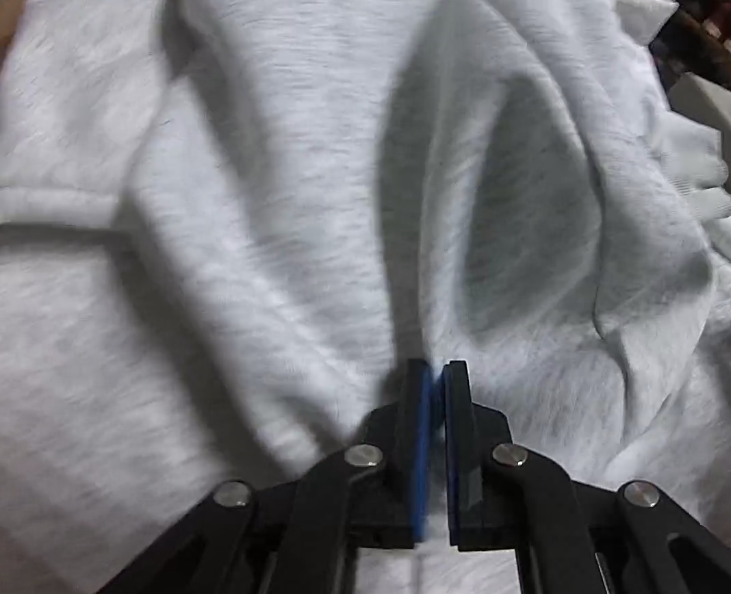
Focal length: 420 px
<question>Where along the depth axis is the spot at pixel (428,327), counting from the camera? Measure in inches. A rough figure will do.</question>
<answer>5 in</answer>
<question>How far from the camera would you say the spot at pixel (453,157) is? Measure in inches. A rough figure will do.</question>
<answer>5 in</answer>
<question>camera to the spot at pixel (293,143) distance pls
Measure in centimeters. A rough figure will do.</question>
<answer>12 cm</answer>
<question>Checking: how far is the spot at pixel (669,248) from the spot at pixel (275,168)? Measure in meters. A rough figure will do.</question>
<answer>0.13 m</answer>
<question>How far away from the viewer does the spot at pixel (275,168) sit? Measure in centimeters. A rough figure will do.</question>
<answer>12 cm</answer>
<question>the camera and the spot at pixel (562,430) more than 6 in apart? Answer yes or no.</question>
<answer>No</answer>
